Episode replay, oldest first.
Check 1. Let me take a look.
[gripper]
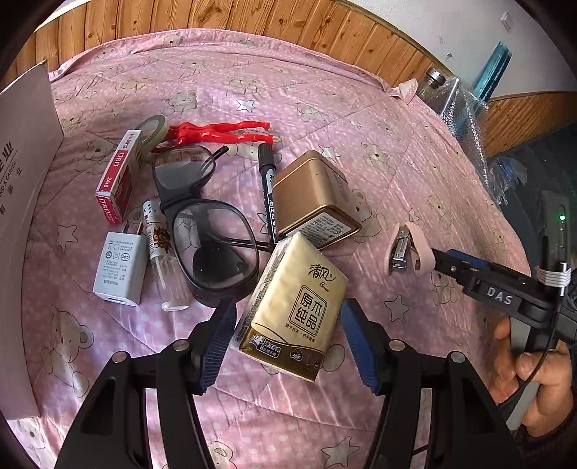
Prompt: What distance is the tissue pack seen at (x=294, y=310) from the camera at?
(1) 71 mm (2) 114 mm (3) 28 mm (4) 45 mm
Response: 2

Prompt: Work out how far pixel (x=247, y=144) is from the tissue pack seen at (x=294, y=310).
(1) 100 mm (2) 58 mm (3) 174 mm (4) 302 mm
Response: 3

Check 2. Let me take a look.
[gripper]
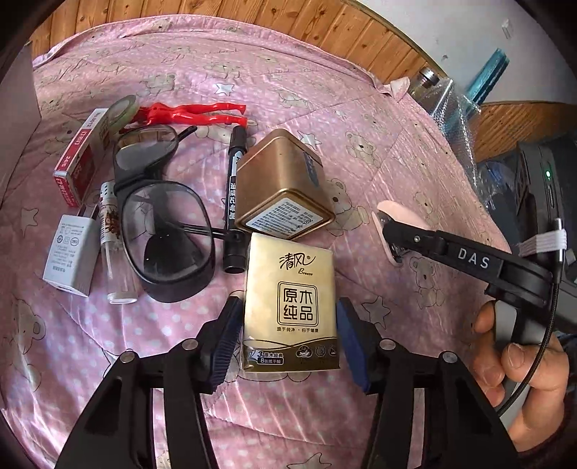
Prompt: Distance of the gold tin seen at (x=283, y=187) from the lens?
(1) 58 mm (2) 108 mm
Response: 2

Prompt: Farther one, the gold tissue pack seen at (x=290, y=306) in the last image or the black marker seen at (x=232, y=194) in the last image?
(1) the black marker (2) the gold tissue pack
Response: 1

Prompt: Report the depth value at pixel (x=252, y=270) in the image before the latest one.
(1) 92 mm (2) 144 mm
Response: 2

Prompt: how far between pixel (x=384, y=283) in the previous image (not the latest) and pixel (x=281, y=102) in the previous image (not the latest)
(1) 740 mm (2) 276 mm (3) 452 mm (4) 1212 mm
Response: 2

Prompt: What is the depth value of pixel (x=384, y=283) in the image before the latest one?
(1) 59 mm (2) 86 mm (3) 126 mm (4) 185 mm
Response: 4

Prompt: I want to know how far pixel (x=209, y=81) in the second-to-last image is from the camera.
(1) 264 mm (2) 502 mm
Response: 1

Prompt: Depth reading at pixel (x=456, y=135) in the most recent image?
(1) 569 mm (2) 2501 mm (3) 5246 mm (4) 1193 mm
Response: 1

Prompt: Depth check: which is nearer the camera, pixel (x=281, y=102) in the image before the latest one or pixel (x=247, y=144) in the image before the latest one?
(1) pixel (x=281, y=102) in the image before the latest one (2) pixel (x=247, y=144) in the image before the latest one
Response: 2

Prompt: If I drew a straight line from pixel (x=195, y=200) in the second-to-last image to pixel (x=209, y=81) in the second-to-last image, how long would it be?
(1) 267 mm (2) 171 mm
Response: 1

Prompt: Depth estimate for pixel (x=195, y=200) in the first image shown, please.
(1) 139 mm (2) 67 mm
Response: 1

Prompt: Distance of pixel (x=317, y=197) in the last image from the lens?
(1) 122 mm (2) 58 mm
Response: 1

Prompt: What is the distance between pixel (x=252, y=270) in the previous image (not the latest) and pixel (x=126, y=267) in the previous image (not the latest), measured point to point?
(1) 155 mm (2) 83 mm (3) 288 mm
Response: 2

